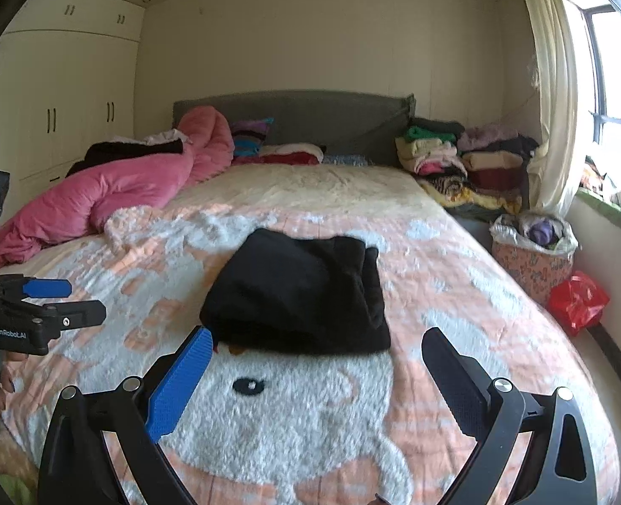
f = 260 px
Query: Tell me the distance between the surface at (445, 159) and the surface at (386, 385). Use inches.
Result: around 61.6 in
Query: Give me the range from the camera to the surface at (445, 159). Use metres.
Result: around 1.382 m
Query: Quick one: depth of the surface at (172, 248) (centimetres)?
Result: around 47.1 cm
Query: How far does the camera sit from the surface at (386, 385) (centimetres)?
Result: around 21.1 cm
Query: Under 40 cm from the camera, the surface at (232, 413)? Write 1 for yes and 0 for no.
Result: 1
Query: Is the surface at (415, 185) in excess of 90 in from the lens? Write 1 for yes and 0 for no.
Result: 0
